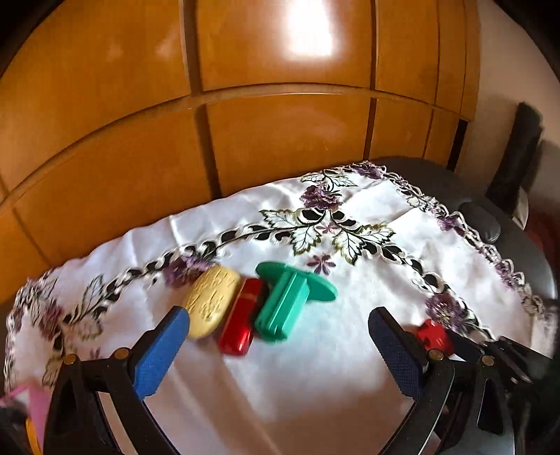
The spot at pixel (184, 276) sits 8.4 inches from the camera.
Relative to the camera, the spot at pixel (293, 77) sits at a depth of 11.4 inches.
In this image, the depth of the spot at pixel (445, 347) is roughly 5.2 inches.
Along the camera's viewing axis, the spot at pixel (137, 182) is 10.9 inches out.
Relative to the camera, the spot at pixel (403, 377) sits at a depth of 2.5 inches.
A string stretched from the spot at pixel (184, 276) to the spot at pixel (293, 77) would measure 14.0 inches.
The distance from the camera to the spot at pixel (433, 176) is 15.9 inches.
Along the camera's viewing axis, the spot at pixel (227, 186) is 14.7 inches out.
